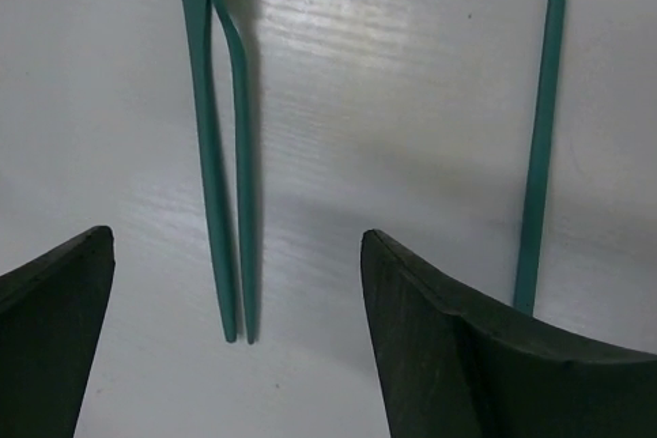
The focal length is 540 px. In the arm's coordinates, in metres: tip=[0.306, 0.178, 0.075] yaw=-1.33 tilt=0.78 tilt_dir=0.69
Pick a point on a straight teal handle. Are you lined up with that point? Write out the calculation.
Straight teal handle: at (552, 36)
Where the gripper would land if lowered straight down: (305, 194)
Error right in the picture ≈ 0.079 m
Error up in the picture ≈ 0.057 m
Picture right, in the arm's axes = (cos(yaw), sin(yaw)) = (cos(-1.33), sin(-1.33)) = (0.238, -0.971)
Picture up, in the arm's axes = (-sin(yaw), cos(yaw)) = (0.971, 0.238)
Move = error right × picture right + error up × picture up = 0.079 × (0.238, -0.971) + 0.057 × (0.971, 0.238) = (0.074, -0.063) m
New position = tip + move = (0.306, 0.178) + (0.074, -0.063) = (0.380, 0.115) m
Length of the move = √(0.074² + (-0.063)²) = 0.097 m
Lined up (within 0.02 m)? 0.097 ≥ 0.02, so no
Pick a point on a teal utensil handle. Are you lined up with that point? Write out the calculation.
Teal utensil handle: at (245, 151)
Where the gripper would land if lowered straight down: (305, 194)
Error right in the picture ≈ -0.024 m
Error up in the picture ≈ 0.015 m
Picture right, in the arm's axes = (cos(yaw), sin(yaw)) = (cos(-1.33), sin(-1.33)) = (0.238, -0.971)
Picture up, in the arm's axes = (-sin(yaw), cos(yaw)) = (0.971, 0.238)
Move = error right × picture right + error up × picture up = -0.024 × (0.238, -0.971) + 0.015 × (0.971, 0.238) = (0.009, 0.027) m
New position = tip + move = (0.306, 0.178) + (0.009, 0.027) = (0.315, 0.205) m
Length of the move = √(0.009² + 0.027²) = 0.028 m
Lined up (within 0.02 m)? 0.028 ≥ 0.02, so no
